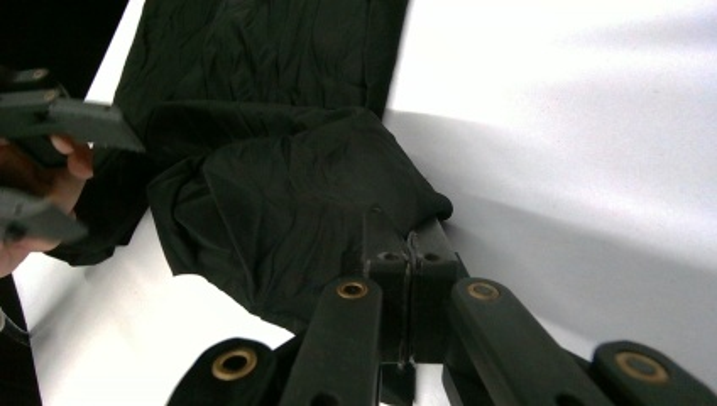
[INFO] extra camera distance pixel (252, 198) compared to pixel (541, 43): 4.9cm.
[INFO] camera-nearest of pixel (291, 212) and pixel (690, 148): Pixel (690, 148).
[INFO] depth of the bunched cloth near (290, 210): 16.8cm.
